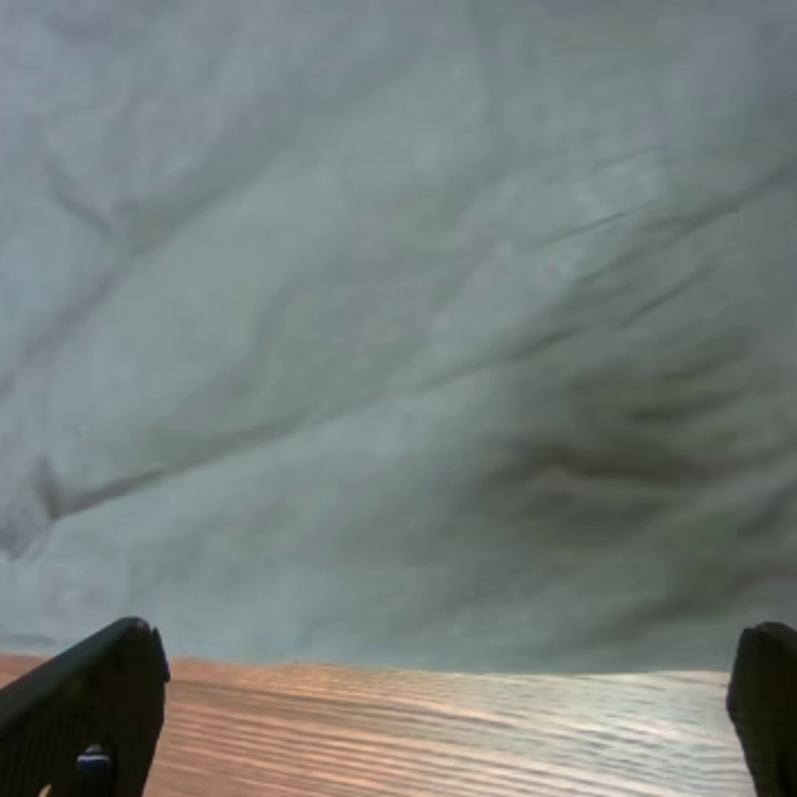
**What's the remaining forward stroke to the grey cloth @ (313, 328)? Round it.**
Around 6 inches.

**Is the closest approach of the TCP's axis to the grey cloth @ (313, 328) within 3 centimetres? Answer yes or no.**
No.

